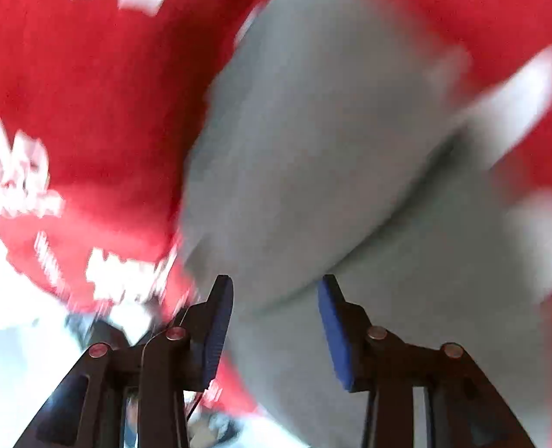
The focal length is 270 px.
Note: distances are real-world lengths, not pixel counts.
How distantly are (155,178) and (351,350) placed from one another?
387 mm

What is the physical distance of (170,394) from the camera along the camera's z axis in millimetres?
53

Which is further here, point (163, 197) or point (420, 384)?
point (163, 197)

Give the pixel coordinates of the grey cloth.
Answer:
(323, 137)

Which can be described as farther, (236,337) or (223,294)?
(236,337)

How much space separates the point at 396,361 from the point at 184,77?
12.95 inches

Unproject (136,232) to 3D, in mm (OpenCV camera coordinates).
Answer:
(-278, 18, 483)

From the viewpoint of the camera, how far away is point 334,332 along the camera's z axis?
3.39 inches

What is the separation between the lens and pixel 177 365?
0.066 meters

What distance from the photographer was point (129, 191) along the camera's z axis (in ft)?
1.233

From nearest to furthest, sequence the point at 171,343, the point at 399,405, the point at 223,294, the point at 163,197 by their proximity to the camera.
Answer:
1. the point at 399,405
2. the point at 171,343
3. the point at 223,294
4. the point at 163,197

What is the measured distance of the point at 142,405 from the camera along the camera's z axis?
0.048 metres

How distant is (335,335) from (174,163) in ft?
1.188

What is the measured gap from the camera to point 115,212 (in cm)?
41.3

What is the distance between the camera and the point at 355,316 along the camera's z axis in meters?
0.087

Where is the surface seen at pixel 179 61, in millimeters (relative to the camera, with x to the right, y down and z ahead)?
(-110, -184, 249)

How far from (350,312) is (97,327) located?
338mm

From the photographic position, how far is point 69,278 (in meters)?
0.616
